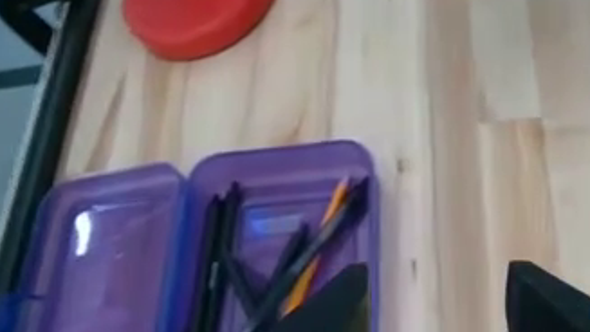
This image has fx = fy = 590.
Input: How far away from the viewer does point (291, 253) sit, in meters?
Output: Approximately 0.407m.
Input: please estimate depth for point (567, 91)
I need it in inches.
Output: About 15.5in from the camera.
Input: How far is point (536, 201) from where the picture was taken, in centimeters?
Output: 36.8cm.
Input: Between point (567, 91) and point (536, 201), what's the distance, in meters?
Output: Roughly 0.088m.
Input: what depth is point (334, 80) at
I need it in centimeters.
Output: It's about 47.2cm away.
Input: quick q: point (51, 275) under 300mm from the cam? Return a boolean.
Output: false
